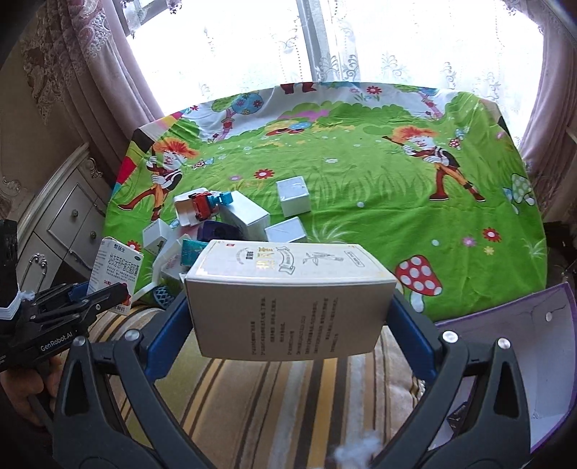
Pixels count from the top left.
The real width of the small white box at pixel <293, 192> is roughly 1.6 inches.
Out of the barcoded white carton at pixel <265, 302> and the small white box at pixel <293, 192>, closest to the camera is the barcoded white carton.
